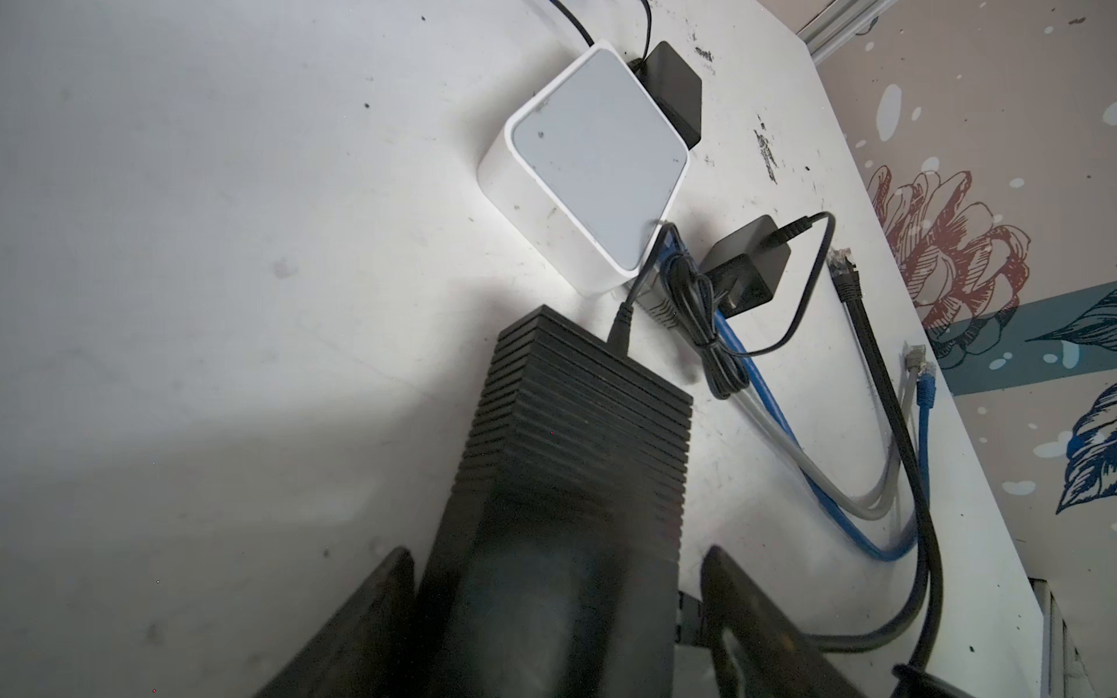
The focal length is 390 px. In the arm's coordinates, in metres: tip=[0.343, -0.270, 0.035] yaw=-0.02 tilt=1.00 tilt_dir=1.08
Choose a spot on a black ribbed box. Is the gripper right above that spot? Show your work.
Black ribbed box: at (572, 502)
Where the gripper would land: (552, 567)
Offset right in the image ≈ 0.002 m
Offset up in the image ≈ 0.013 m
Image right, in the arm's axes = (cos(yaw), sin(yaw)) = (cos(-0.02), sin(-0.02)) = (1.000, -0.020)
Image up, in the arm's axes = (-sin(yaw), cos(yaw)) = (0.020, 1.000)
Move = offset right × image right + offset up × image up = 0.002 × (1.000, -0.020) + 0.013 × (0.020, 1.000) = (0.002, 0.013) m
New position = tip + move = (0.343, -0.270) + (0.002, 0.013) = (0.345, -0.257) m
Distance to move = √(0.002² + 0.013²) = 0.013 m
Lined up (within 0.02 m)? 0.013 < 0.02, so yes
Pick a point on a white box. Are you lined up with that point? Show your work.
White box: at (587, 158)
Where the gripper would land: (552, 567)
Offset right in the image ≈ 0.015 m
Offset up in the image ≈ 0.127 m
Image right, in the arm's axes = (cos(yaw), sin(yaw)) = (cos(-0.02), sin(-0.02)) = (1.000, -0.020)
Image up, in the arm's axes = (-sin(yaw), cos(yaw)) = (0.020, 1.000)
Move = offset right × image right + offset up × image up = 0.015 × (1.000, -0.020) + 0.127 × (0.020, 1.000) = (0.018, 0.127) m
New position = tip + move = (0.343, -0.270) + (0.018, 0.127) = (0.361, -0.143) m
Distance to move = √(0.018² + 0.127²) = 0.128 m
Lined up (within 0.02 m)? 0.128 ≥ 0.02, so no
